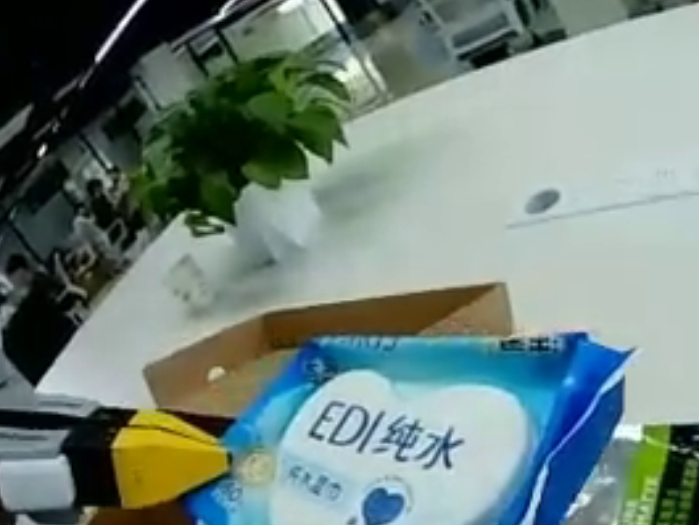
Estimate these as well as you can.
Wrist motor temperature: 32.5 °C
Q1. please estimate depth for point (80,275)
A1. Approximately 542.2 cm.

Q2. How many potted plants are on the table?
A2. There is one potted plant on the table.

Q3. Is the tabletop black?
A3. No, the tabletop is white.

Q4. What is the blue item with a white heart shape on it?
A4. It is a pack of wet wipes.

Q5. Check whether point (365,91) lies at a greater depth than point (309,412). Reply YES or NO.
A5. YES.

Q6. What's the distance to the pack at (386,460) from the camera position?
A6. Approximately 16.5 cm.

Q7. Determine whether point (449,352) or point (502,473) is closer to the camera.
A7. Point (502,473).

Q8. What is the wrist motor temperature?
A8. 32.5 °C

